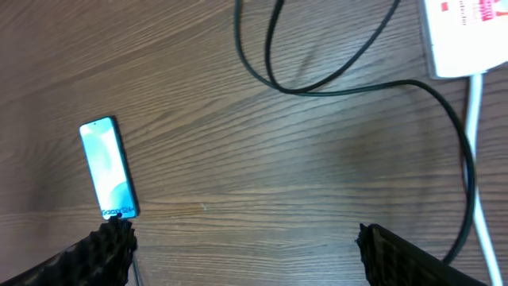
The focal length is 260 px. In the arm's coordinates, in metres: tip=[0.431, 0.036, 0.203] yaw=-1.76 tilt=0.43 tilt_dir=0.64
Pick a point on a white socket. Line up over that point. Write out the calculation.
White socket: at (465, 36)
Going straight down, the gripper lands at: (313, 148)
Offset right in the image ≈ 0.126 m
Offset up in the image ≈ 0.108 m
Image right, in the arm's axes = (cos(yaw), sin(yaw)) = (cos(-1.76), sin(-1.76)) = (-0.188, -0.982)
Image up, in the arm's axes = (-sin(yaw), cos(yaw)) = (0.982, -0.188)
Move = offset right × image right + offset up × image up = 0.126 × (-0.188, -0.982) + 0.108 × (0.982, -0.188) = (0.082, -0.144) m
Target = tip + move = (0.431, 0.036) + (0.082, -0.144) = (0.513, -0.108) m
Length of the move = √(0.082² + (-0.144)²) = 0.166 m
Already lined up (within 0.02 m)? 0.166 ≥ 0.02, so no
